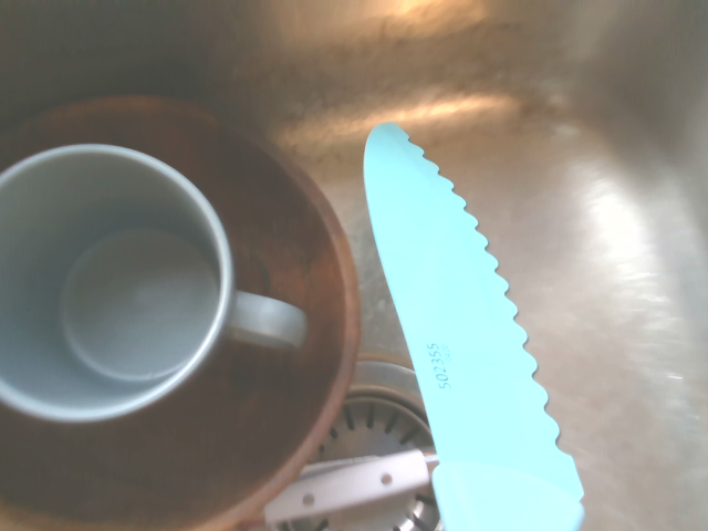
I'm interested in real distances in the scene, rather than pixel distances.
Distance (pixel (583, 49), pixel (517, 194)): 7 centimeters.
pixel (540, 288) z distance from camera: 31 centimeters.
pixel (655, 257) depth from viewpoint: 32 centimeters.
